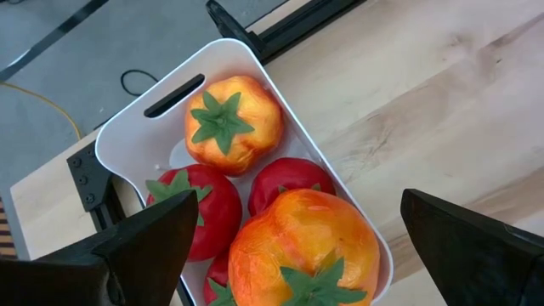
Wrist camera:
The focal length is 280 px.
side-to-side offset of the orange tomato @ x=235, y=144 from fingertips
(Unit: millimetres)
39mm to the left
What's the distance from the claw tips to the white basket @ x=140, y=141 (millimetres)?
174mm
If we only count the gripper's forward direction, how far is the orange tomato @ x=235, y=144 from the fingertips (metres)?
0.091m
